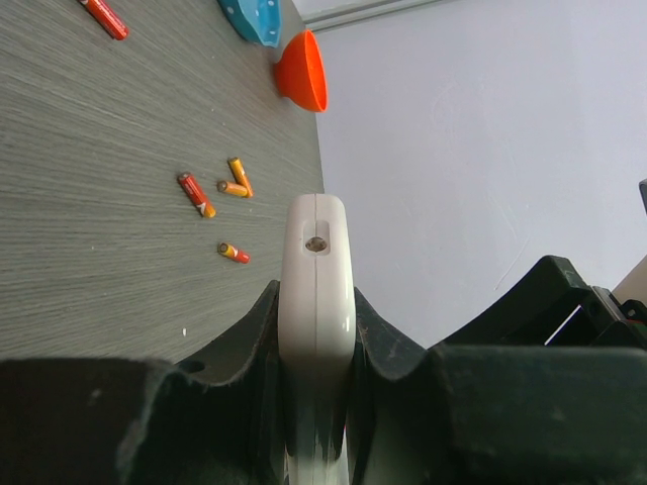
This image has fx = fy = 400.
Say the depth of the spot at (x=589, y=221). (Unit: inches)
28.6 in.

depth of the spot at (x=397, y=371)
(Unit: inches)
2.8 in.

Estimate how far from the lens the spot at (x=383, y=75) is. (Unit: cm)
81.3 cm.

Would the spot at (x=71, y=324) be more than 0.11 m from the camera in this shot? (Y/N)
Y.

